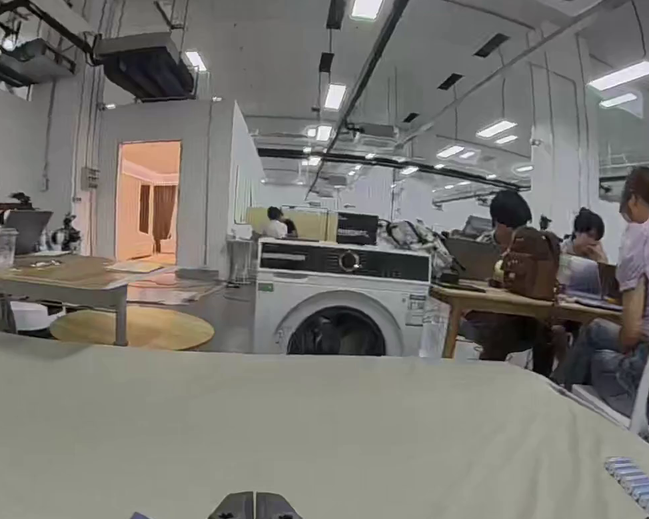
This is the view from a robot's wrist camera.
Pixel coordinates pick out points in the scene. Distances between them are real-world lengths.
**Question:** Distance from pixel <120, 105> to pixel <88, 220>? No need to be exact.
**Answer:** 2.1 m

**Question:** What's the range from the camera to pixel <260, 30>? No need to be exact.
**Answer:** 6.9 m

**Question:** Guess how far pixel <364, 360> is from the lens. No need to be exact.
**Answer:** 1.0 m

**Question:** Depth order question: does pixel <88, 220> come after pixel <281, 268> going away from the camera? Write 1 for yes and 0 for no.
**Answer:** 1

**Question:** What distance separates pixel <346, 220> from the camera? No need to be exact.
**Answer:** 7.6 m

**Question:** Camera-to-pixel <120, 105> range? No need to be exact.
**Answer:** 5.6 m

